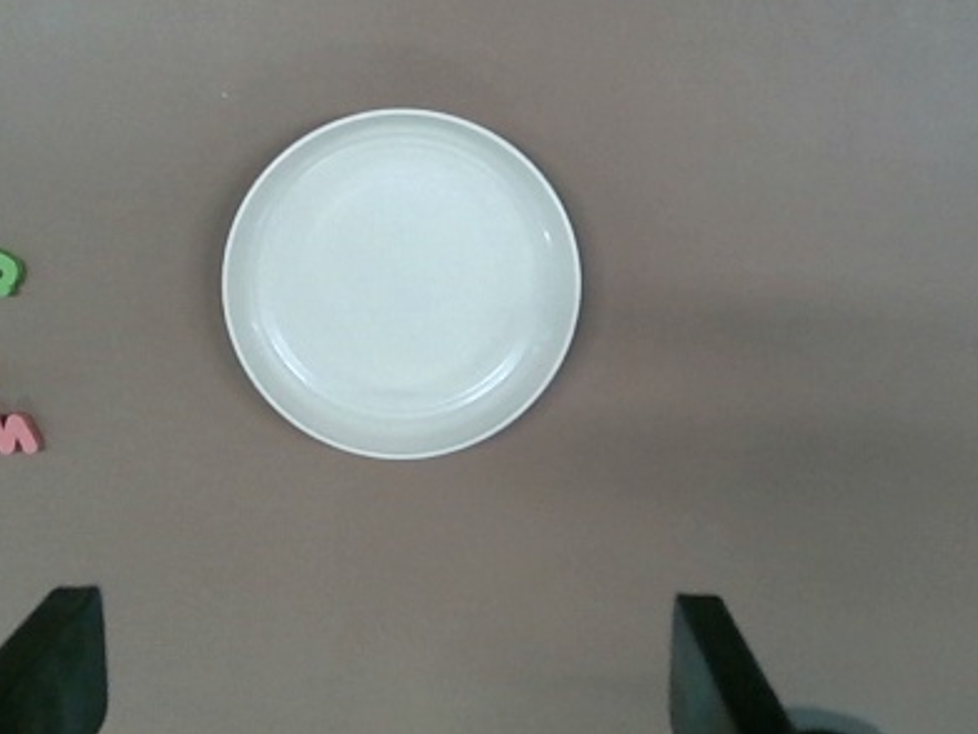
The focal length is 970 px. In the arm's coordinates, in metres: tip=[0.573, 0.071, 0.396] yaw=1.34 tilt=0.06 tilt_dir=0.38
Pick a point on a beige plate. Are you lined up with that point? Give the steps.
Beige plate: at (400, 288)
Where the gripper would land: (411, 256)
Gap right in the picture ~ -0.007 m
Gap up in the picture ~ -0.019 m
Picture right, in the arm's axes = (cos(yaw), sin(yaw)) = (cos(1.34), sin(1.34)) = (0.229, 0.973)
Picture up, in the arm's axes = (-sin(yaw), cos(yaw)) = (-0.973, 0.229)
Move = gap right * picture right + gap up * picture up = -0.007 * (0.229, 0.973) + (-0.019) * (-0.973, 0.229) = (0.017, -0.011) m
Target = tip + move = (0.573, 0.071) + (0.017, -0.011) = (0.590, 0.060) m
Distance to move = sqrt(0.017**2 + (-0.011)**2) = 0.02025 m
Lined up (within 0.02 m)? 0.02025 >= 0.02, so no
